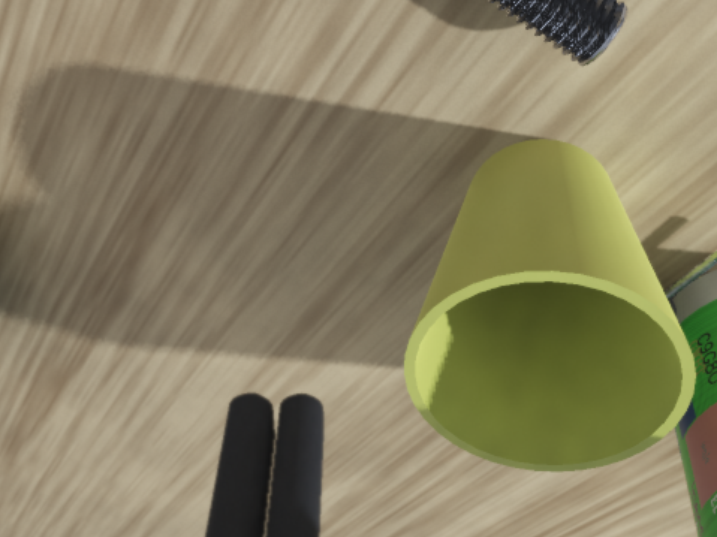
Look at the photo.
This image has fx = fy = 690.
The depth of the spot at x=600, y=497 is 34.0cm.
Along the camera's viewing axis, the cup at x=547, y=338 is 23.1cm out.
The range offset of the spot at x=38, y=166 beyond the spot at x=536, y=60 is 6.5cm.
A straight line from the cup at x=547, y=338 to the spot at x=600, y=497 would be 15.1cm long.
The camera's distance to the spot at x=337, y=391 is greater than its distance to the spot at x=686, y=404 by 15.6cm.
